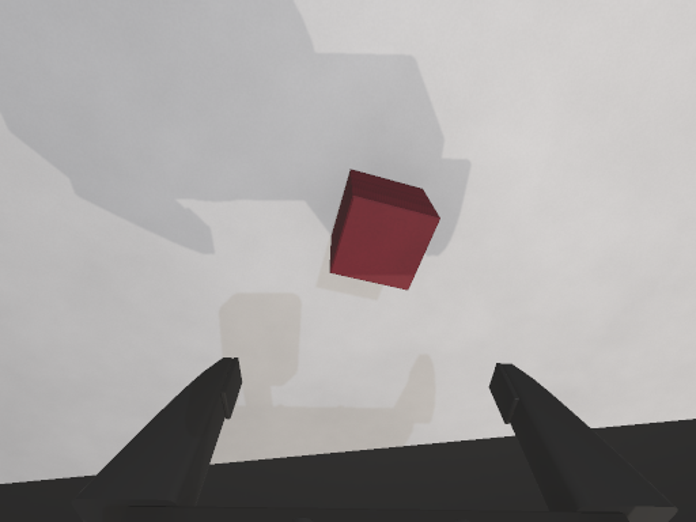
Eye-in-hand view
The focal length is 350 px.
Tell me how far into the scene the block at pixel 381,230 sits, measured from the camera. approx. 11.7 cm
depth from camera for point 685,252 approx. 16.0 cm
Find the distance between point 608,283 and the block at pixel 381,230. approx. 12.6 cm
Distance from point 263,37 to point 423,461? approx. 160.6 cm
